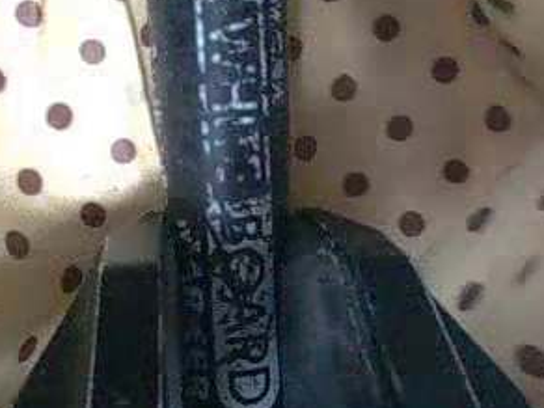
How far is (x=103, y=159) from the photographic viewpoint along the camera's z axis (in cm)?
10.2

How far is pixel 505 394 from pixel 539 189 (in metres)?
0.048

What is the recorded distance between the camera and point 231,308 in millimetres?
92

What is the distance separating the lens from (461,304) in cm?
11.2

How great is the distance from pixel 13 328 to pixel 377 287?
0.165 ft

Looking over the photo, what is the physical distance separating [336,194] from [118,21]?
40mm

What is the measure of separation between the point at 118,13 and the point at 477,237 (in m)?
0.061

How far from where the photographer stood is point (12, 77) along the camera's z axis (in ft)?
0.314

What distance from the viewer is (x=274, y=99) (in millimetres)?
90

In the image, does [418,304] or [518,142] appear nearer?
[418,304]

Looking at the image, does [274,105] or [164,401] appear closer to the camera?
[164,401]

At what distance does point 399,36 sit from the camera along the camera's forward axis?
10.6 cm

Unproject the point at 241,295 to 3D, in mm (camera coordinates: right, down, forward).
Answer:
(-4, 11, 92)

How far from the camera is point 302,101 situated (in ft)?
0.350

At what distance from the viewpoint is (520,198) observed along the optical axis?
11.1 cm

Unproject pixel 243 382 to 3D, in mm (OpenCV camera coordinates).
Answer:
(-4, 22, 93)

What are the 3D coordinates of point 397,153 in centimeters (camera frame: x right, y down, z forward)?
(1.8, -0.7, 11.0)

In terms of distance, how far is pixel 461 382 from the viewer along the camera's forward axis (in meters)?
0.069

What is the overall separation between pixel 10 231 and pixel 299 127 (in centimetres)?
4.3

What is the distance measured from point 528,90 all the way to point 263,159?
0.044 meters
